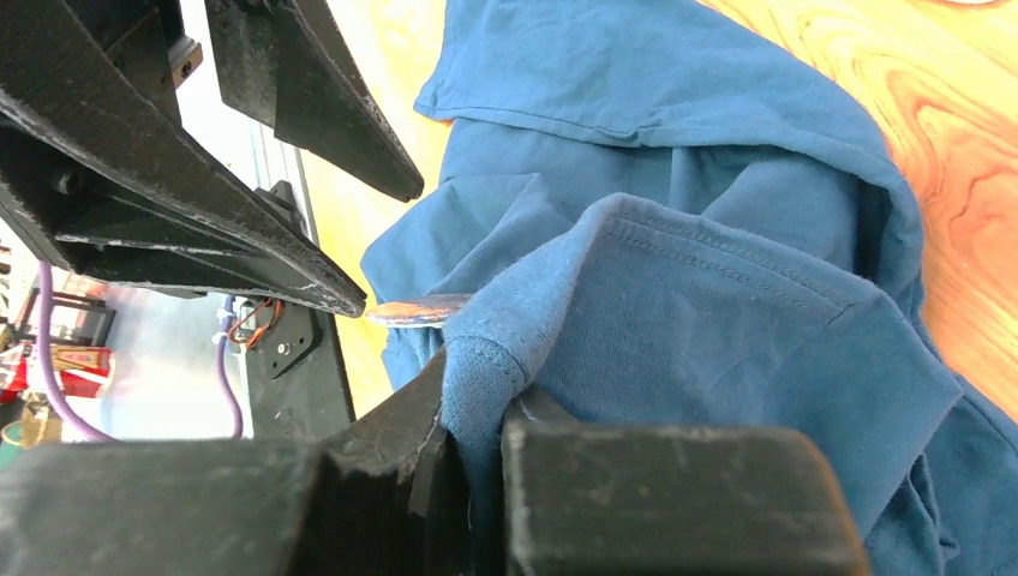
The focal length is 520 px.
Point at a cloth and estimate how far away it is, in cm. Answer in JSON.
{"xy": [701, 333], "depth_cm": 14.3}
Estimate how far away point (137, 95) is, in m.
0.10
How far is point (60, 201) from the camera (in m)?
0.12
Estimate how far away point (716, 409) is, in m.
0.14
